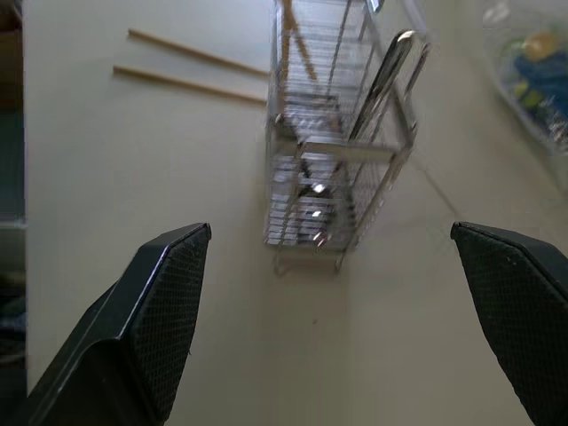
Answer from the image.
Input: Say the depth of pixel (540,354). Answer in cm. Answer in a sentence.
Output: Pixel (540,354) lies at roughly 6.6cm from the camera.
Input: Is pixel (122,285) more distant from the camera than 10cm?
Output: no
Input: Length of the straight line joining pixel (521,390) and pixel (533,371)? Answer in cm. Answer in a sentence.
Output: The actual distance between pixel (521,390) and pixel (533,371) is close to 0.8cm.
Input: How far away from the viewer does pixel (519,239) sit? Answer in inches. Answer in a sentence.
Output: In camera coordinates, pixel (519,239) has a depth of 3.0in.
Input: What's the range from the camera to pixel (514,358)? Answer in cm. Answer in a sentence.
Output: Pixel (514,358) lies at roughly 7.4cm from the camera.
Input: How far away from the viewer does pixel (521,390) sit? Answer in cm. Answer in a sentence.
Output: From where the picture was taken, pixel (521,390) is about 7.2cm away.
